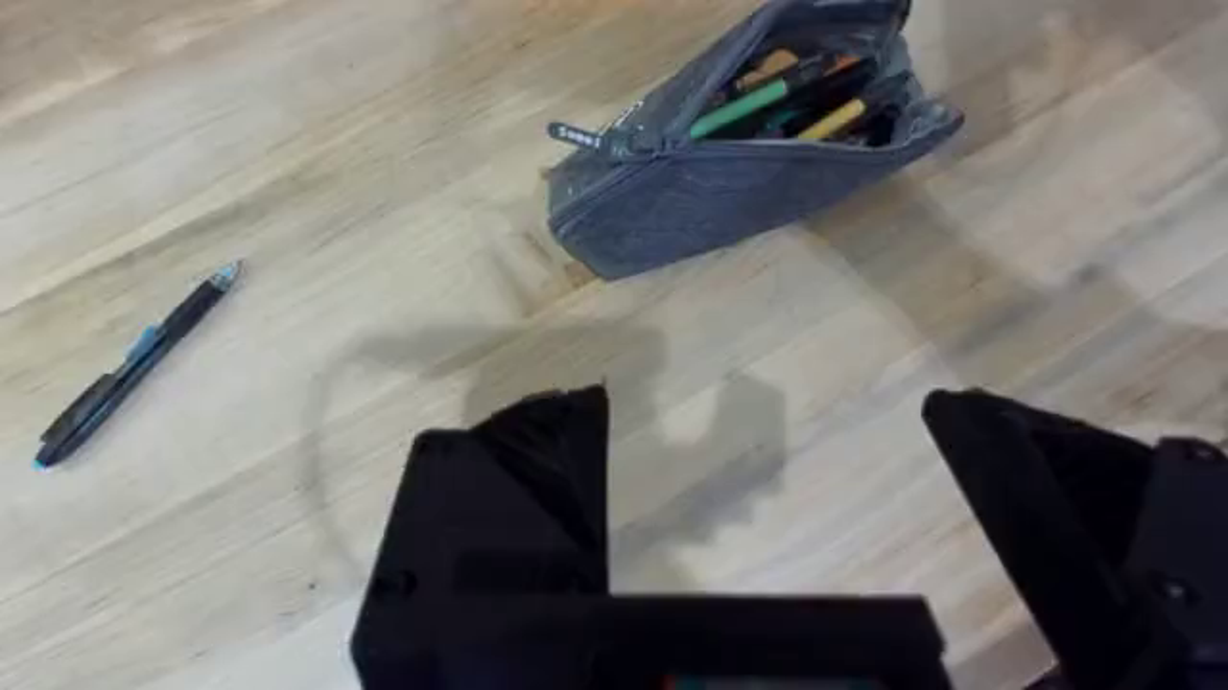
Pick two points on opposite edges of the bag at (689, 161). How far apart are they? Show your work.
True size ≈ 24.0 cm
Edges: (553, 234), (907, 45)
Size in pixels = √((907 - 553)² + (234 - 45)²) = 401 px
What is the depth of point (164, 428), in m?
0.384
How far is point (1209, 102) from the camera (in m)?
0.484
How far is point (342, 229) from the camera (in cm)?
40.3
